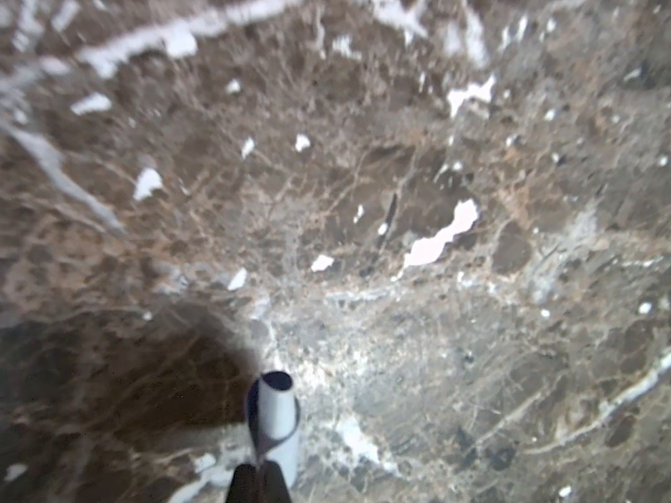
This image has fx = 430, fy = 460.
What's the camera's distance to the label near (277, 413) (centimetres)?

about 8.9 centimetres

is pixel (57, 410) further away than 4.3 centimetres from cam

yes

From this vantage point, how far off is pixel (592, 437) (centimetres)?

about 18.4 centimetres

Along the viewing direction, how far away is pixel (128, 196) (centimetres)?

about 10.5 centimetres

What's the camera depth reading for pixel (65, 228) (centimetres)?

about 9.9 centimetres

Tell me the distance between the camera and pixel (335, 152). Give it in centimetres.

about 13.0 centimetres

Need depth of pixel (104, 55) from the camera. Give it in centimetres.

about 10.0 centimetres

